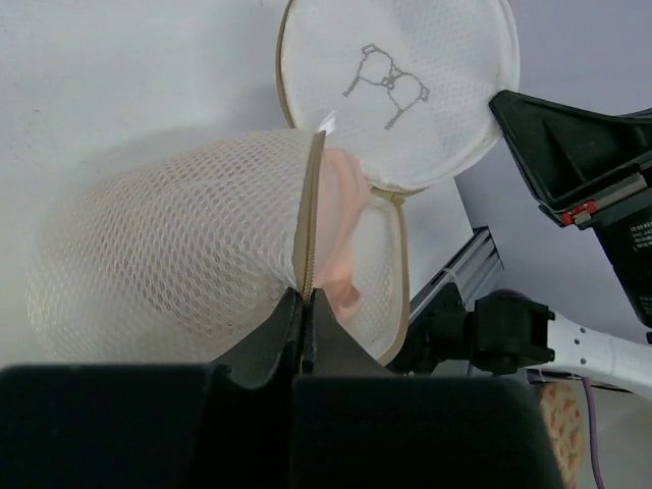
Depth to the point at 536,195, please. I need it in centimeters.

It's 26.8 cm away.

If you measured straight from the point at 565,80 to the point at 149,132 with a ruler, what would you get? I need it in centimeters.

57.2 cm or so.

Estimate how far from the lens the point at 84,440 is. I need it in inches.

1.2 in from the camera.

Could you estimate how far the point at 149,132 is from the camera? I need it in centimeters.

The point at 149,132 sits about 32.6 cm away.

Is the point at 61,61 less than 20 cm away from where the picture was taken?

No.

